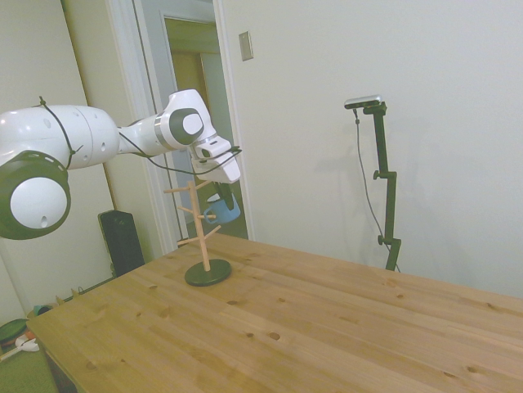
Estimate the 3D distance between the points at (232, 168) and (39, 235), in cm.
46.8
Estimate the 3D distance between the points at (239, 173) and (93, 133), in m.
0.37
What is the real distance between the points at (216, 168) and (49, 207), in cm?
47.0
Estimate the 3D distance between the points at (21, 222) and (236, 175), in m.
0.49
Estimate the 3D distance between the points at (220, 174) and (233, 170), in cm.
4.9
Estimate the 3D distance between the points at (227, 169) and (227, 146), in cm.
5.9
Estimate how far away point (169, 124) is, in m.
0.73
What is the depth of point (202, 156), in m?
0.84
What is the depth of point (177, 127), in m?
0.73
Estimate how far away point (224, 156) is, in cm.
81.8
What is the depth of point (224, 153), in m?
0.83
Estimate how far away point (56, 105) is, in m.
0.52
